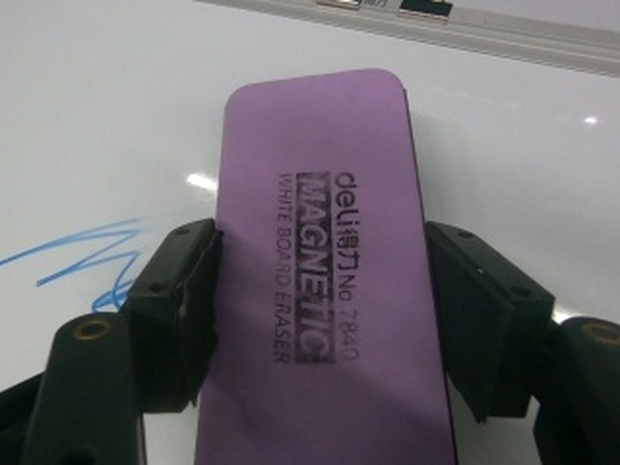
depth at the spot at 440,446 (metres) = 0.073
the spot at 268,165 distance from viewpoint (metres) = 0.094
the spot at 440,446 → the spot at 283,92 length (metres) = 0.081
